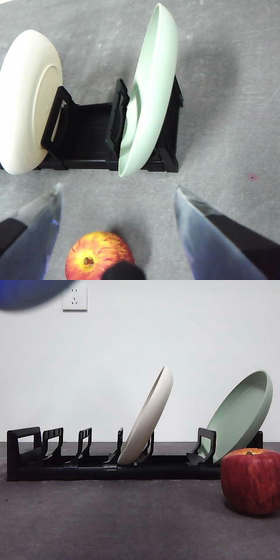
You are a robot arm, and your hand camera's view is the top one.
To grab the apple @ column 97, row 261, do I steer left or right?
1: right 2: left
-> 2: left
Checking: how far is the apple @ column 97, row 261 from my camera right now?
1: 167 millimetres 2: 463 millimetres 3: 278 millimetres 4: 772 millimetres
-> 3: 278 millimetres
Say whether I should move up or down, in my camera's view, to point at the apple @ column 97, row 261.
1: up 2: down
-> 2: down
